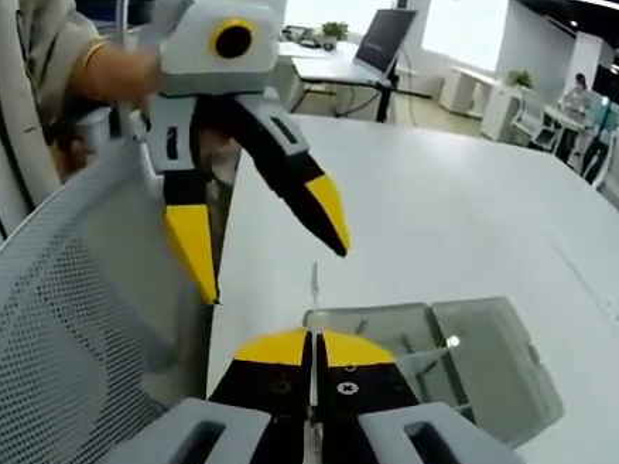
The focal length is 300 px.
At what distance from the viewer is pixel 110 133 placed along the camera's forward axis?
70.80 inches

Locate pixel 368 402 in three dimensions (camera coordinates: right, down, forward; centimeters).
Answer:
(1.5, 4.4, 6.7)

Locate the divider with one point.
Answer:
[314,292]

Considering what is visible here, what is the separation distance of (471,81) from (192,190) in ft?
15.741

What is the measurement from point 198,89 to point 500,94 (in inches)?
157.19

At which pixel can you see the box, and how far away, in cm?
(455, 377), 20.5 cm

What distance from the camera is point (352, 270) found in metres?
0.347

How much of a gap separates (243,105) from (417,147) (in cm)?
60.5

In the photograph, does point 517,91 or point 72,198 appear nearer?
point 72,198

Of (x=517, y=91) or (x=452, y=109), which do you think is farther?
(x=452, y=109)

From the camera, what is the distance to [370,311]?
25.0cm

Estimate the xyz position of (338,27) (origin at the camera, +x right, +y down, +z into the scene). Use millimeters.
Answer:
(305, -2158, 2633)

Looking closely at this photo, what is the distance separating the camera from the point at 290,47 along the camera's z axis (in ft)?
7.738

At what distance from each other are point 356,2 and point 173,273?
187.68 inches

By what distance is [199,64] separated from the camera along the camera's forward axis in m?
0.136

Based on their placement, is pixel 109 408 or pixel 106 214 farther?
pixel 106 214

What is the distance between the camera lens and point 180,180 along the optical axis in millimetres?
148

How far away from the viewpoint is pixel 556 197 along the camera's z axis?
59.1 cm

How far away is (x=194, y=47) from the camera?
12.7 centimetres
